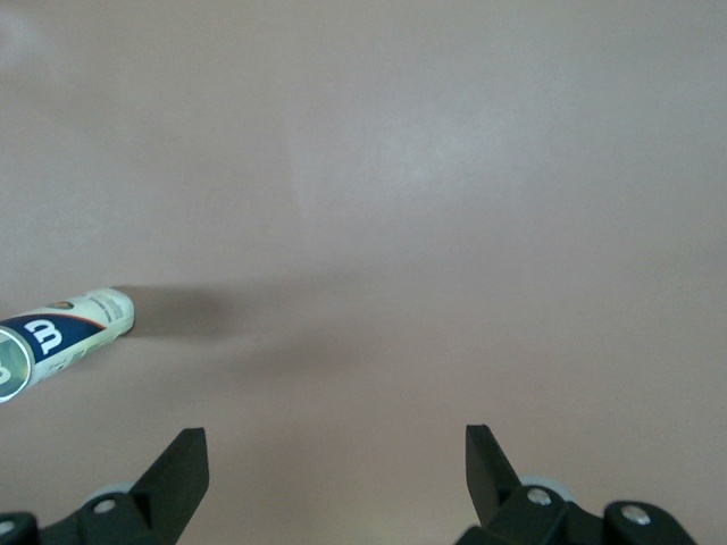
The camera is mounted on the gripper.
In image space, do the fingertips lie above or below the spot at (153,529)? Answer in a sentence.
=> In the image, the fingertips are above the spot at (153,529).
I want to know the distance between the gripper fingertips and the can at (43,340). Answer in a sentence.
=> Measured from the fingertips, the can at (43,340) is 419 mm away.
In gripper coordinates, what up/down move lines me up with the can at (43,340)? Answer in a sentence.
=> The up/down offset of the can at (43,340) from the tool axis, in the end effector's frame, is 39 mm down.
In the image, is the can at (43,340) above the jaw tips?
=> Yes.
